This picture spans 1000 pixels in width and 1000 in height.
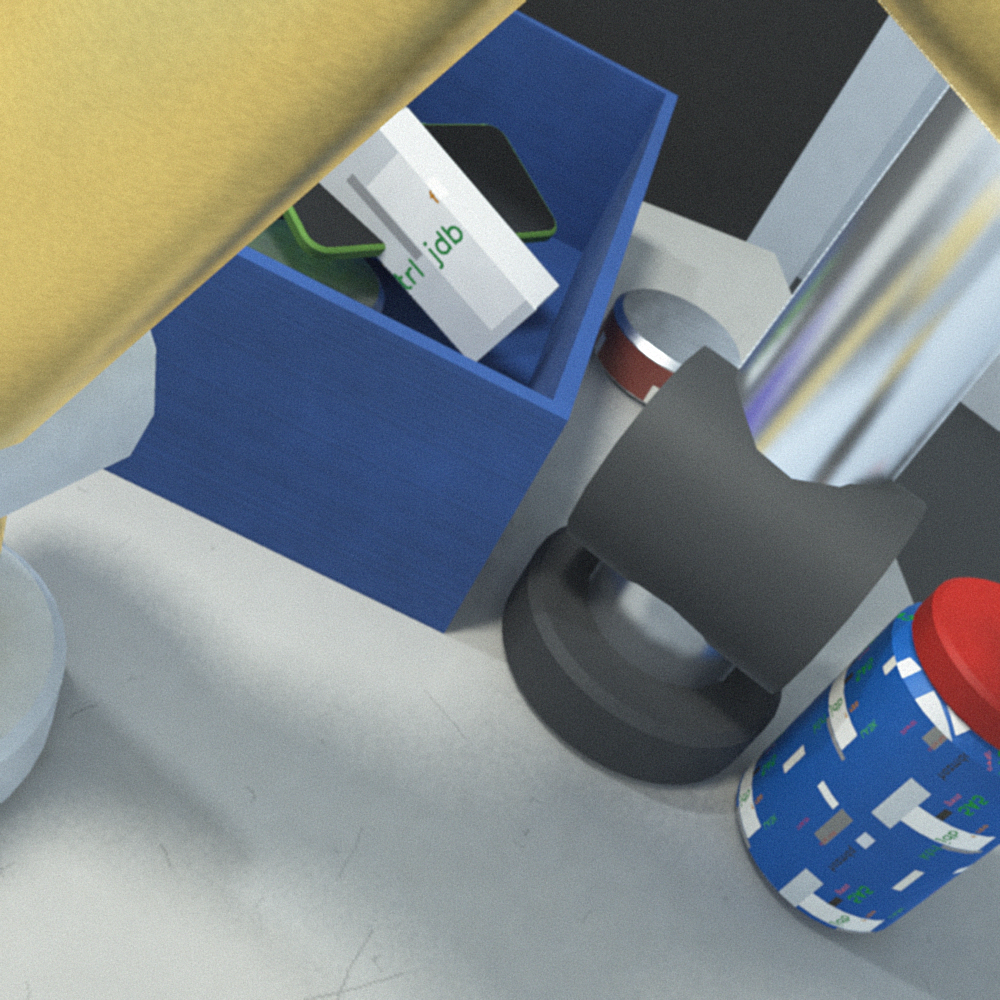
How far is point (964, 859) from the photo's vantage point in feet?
1.271

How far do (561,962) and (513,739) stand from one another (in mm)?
87

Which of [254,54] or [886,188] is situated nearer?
[254,54]

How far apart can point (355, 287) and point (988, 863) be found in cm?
39.1

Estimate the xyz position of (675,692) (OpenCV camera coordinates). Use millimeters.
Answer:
(69, 75, 433)

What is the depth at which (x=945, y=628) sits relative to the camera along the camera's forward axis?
0.365m

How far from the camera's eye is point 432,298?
0.520 metres

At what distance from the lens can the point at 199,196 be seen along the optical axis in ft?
0.529

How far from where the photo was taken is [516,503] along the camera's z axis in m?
0.406

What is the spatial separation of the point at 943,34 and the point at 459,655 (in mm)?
344

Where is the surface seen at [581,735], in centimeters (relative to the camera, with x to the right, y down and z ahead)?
(3.2, 9.1, 42.9)

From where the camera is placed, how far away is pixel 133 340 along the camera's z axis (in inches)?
8.29

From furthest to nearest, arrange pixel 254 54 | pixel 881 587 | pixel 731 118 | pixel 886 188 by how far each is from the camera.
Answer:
pixel 731 118
pixel 881 587
pixel 886 188
pixel 254 54

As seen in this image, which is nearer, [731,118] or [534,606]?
[534,606]

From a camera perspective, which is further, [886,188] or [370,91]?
[886,188]

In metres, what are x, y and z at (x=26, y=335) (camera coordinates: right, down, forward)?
(-0.081, -0.028, 0.189)

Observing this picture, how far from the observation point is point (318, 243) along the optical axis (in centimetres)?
49.4

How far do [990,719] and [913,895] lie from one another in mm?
92

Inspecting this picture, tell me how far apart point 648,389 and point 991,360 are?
26.3 centimetres

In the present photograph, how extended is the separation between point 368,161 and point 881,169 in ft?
7.592

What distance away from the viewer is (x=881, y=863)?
1.285 ft

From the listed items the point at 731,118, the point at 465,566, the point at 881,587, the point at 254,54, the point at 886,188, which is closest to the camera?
the point at 254,54

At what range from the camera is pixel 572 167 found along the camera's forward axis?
71.1cm
